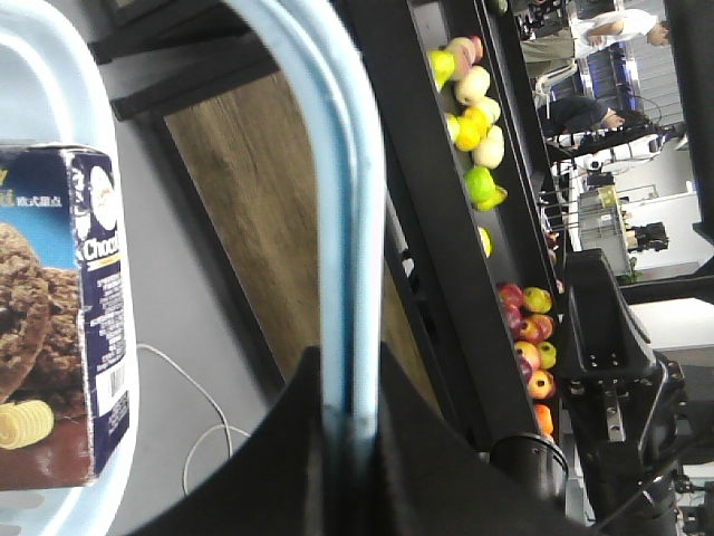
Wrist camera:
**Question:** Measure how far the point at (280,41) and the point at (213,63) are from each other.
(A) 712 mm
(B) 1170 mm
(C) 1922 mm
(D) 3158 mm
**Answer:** (B)

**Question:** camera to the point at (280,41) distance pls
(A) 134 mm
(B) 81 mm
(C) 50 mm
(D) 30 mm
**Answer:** (B)

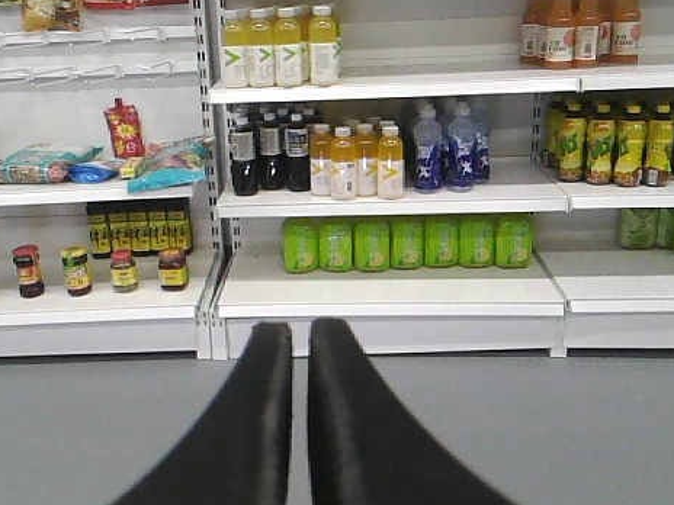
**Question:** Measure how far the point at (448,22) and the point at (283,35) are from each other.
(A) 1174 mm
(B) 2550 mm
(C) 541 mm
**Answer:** (C)

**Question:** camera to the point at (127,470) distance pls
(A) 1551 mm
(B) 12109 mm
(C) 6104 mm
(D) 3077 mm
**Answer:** (A)

